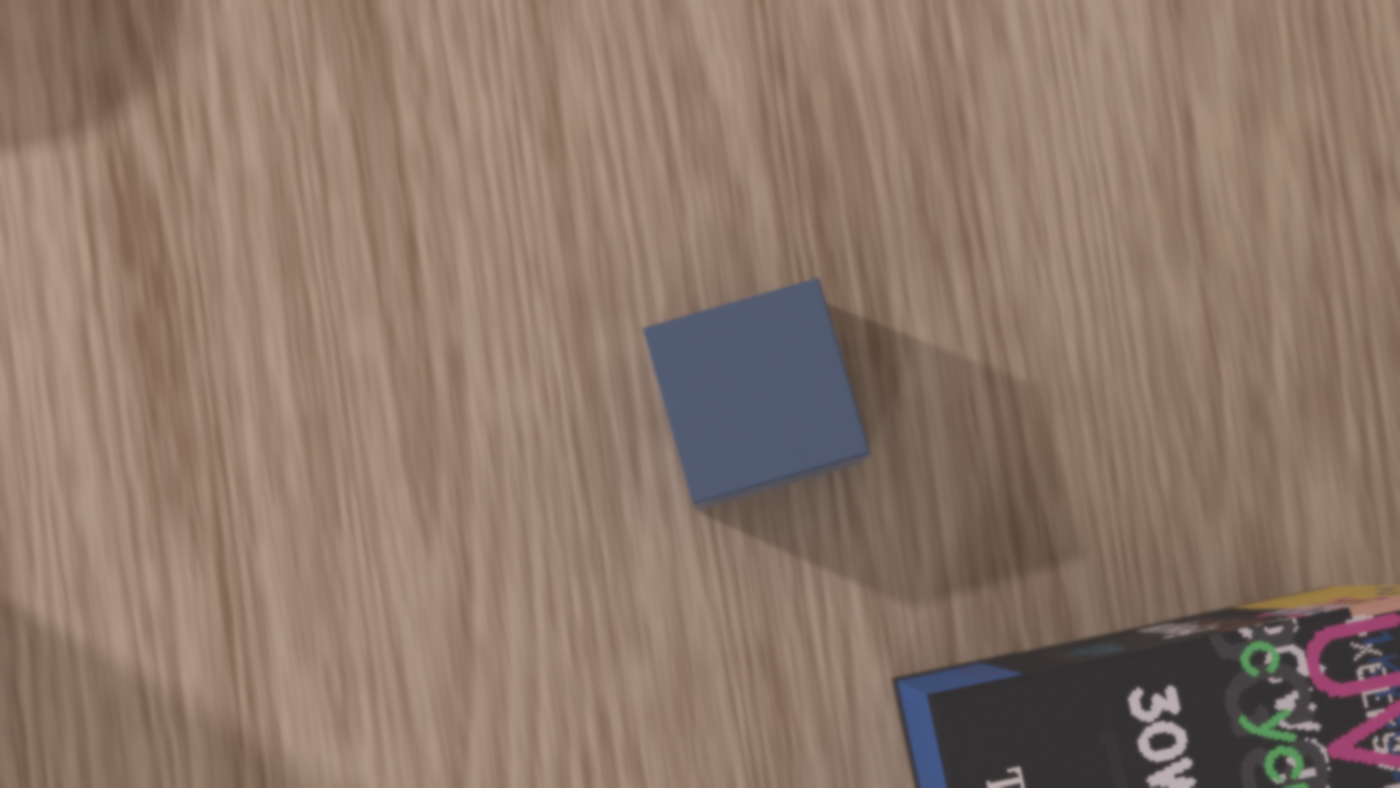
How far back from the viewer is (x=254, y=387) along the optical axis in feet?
1.32

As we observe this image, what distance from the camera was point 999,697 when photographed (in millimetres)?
323

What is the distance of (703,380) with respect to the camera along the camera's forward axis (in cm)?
37.6

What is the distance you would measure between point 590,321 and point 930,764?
0.311 feet

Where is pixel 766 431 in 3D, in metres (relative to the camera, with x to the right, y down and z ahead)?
(0.009, 0.005, 0.375)

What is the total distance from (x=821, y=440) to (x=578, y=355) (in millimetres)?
47

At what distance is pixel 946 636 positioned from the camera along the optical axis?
39.9cm

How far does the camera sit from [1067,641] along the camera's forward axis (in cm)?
39.6

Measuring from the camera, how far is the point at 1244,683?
1.059 ft

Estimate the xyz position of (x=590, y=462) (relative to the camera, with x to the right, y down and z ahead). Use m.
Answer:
(-0.017, 0.010, 0.401)

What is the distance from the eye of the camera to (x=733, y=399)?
376 millimetres

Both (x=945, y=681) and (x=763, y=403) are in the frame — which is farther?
(x=763, y=403)

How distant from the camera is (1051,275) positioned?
403 mm

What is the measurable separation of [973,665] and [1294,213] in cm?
8.7

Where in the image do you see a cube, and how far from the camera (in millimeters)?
(757, 394), 376 millimeters

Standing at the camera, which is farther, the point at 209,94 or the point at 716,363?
the point at 209,94

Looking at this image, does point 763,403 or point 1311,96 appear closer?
point 763,403
